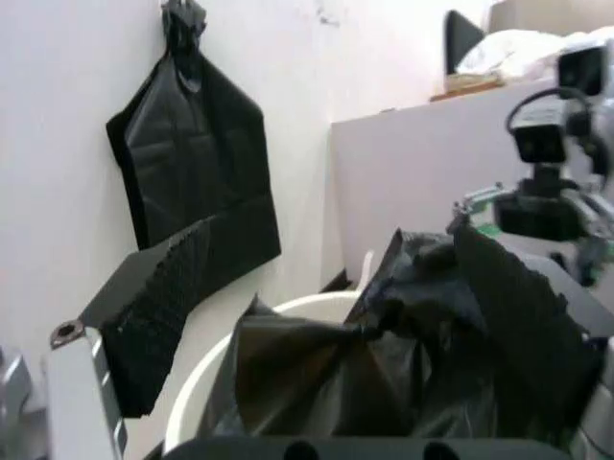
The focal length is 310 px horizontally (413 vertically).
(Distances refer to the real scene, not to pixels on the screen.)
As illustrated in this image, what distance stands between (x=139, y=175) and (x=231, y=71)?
29.5 cm

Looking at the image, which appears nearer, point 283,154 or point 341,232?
point 283,154

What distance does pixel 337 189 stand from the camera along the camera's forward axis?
1020 mm

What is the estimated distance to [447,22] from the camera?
5.788ft

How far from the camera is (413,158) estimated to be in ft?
2.785

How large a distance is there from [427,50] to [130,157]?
1744 mm

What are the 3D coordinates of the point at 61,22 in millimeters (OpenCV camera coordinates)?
(-349, -226, 439)

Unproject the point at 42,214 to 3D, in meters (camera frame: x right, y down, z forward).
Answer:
(-0.363, -0.020, 0.424)

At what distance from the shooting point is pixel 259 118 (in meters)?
0.691

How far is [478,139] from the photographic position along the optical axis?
0.746m

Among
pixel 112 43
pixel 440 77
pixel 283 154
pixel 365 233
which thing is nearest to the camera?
pixel 112 43

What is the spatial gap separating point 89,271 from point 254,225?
318mm

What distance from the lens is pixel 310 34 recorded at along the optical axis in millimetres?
912

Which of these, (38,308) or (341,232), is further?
(341,232)

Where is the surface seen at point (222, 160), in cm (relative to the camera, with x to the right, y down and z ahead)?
(-16.8, -10.9, 62.2)

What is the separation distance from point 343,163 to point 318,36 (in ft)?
0.975

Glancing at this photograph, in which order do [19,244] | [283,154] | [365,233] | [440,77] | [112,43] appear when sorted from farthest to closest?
1. [440,77]
2. [365,233]
3. [283,154]
4. [112,43]
5. [19,244]

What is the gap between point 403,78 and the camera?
1486 millimetres

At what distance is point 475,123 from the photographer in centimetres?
74.1

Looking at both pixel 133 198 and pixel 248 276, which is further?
pixel 248 276

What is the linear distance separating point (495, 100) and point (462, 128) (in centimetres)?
8.1

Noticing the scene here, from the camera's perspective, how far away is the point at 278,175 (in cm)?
80.7

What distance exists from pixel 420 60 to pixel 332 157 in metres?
0.999
